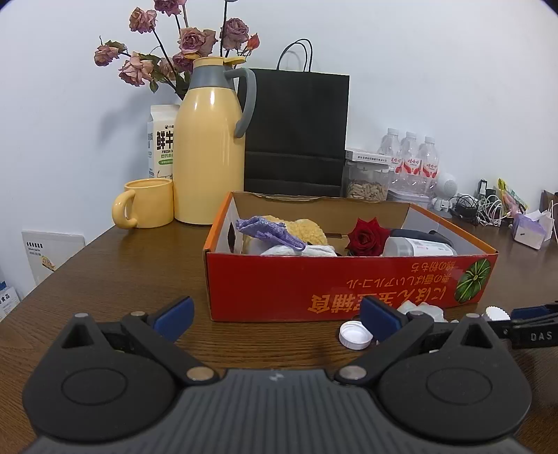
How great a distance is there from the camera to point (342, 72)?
59.5cm

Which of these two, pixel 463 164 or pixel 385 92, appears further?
pixel 463 164

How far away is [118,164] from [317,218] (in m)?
0.619

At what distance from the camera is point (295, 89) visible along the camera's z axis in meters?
0.520

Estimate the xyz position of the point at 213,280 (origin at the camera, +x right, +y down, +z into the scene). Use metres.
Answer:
(-0.051, 0.038, 0.203)

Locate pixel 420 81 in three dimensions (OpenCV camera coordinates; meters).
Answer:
(0.424, -0.453, 0.594)

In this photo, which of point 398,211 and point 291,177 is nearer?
point 398,211

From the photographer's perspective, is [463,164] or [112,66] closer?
[112,66]

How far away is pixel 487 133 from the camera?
2.100 ft

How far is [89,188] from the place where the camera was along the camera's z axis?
677 millimetres

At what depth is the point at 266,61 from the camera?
0.580 meters

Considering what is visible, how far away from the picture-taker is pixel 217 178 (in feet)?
1.436

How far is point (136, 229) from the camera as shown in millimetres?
420

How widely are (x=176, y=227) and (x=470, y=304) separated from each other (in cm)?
47.3

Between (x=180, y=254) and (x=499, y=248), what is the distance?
2.186ft

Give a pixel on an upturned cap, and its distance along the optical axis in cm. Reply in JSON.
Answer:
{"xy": [355, 334], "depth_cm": 20.3}

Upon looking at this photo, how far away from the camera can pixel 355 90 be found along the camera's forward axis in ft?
2.009

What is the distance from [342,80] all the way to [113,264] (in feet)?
1.860
